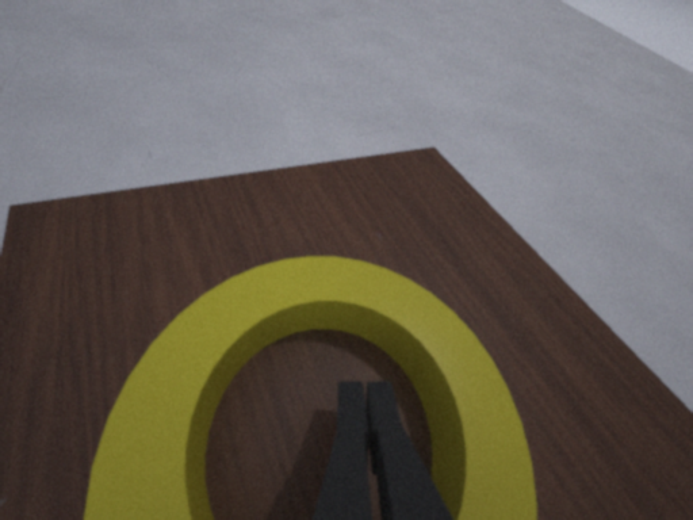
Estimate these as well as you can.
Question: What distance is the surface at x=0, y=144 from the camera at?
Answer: 156mm.

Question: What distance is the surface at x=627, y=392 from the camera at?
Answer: 131mm.

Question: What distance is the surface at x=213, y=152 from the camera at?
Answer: 181mm.

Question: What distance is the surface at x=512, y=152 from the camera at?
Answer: 244mm.

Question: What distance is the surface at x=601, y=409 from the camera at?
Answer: 125mm.

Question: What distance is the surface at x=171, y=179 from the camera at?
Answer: 162mm.

